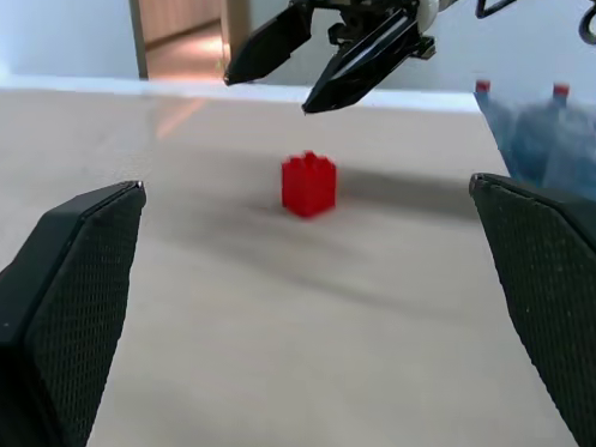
Input: For a 70 mm opening, is the red cube narrow enough?
Output: yes
